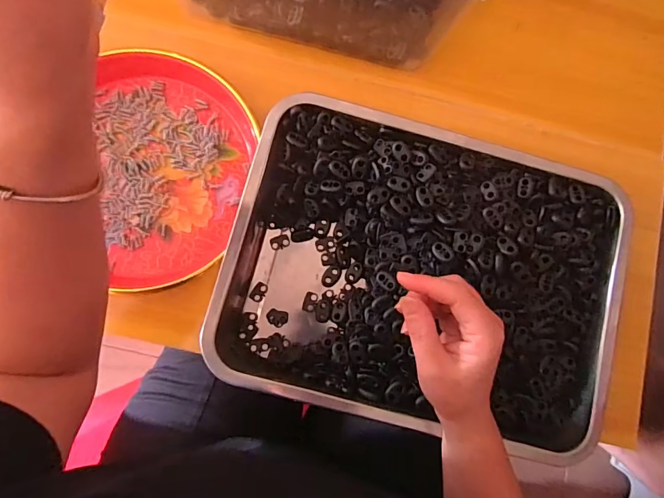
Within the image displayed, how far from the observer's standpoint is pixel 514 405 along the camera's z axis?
0.402 meters

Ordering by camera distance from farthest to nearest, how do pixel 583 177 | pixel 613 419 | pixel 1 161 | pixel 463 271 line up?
pixel 613 419, pixel 583 177, pixel 463 271, pixel 1 161

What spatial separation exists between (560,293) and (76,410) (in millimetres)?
402

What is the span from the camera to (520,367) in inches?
15.60

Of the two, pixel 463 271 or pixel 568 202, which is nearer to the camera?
pixel 463 271

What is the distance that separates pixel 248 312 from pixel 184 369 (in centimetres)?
11.6

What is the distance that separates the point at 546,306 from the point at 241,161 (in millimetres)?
318

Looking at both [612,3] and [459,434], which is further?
[612,3]

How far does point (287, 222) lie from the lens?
421mm

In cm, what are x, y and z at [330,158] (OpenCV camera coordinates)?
(-0.1, -8.2, 40.0)

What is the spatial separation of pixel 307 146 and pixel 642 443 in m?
0.956

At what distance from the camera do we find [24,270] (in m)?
0.213

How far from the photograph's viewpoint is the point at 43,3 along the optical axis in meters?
0.131

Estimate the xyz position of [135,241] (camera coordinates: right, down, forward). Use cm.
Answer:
(-18.0, -0.7, 40.8)

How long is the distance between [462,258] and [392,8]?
0.258 m

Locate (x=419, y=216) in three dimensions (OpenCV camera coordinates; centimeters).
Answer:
(7.8, -2.9, 38.6)

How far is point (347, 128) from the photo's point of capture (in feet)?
1.329

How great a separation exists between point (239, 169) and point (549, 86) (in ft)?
1.168

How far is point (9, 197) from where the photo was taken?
17.9 cm

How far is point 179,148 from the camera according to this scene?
1.381 feet

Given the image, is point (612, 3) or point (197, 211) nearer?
point (197, 211)

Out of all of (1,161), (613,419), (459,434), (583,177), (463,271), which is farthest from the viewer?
(613,419)

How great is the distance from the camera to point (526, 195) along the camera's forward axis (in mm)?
406
